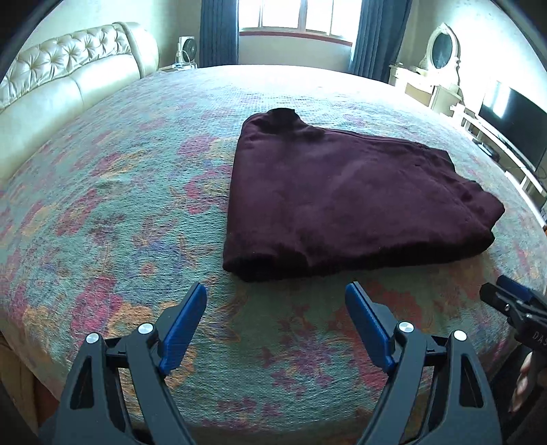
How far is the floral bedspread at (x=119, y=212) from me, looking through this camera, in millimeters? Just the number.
180
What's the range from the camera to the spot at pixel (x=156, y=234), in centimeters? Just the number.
16.3
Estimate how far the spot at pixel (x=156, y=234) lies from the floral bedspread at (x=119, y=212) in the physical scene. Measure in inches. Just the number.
2.8
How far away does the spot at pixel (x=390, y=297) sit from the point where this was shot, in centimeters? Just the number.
13.4
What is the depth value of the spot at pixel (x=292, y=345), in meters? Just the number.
0.113
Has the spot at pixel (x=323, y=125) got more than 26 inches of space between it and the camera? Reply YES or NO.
NO.
